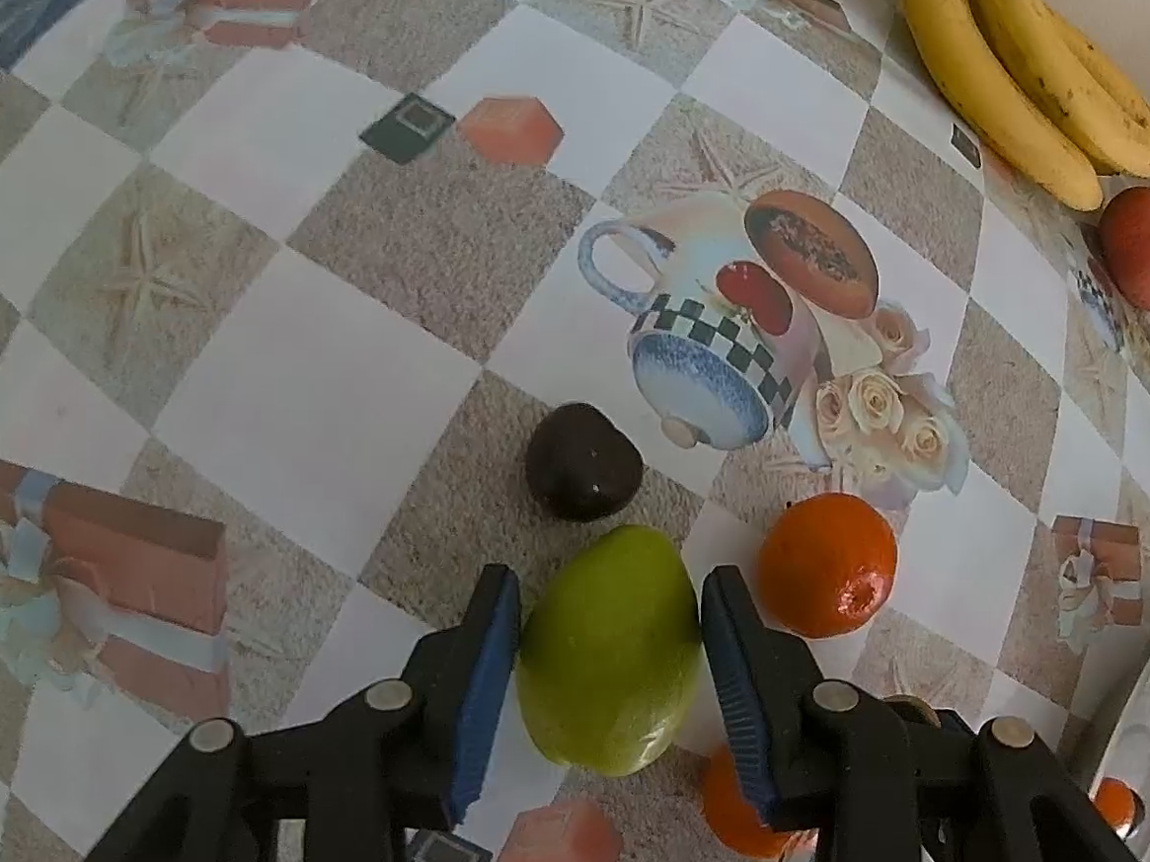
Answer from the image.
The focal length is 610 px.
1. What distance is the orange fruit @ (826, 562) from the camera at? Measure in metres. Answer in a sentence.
The camera is separated from the orange fruit @ (826, 562) by 0.134 metres.
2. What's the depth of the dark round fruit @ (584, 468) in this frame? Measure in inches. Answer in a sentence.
The estimated depth of the dark round fruit @ (584, 468) from the camera is 5.3 inches.
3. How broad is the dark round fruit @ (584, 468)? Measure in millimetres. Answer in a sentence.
A grasp on the dark round fruit @ (584, 468) requires a jaw opening of about 26 millimetres.
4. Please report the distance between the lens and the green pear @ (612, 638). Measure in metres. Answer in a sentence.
The distance between the lens and the green pear @ (612, 638) is 0.111 metres.
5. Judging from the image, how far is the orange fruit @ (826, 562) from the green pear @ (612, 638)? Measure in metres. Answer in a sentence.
In the real scene, the orange fruit @ (826, 562) and the green pear @ (612, 638) are separated by 0.056 metres, point to point.
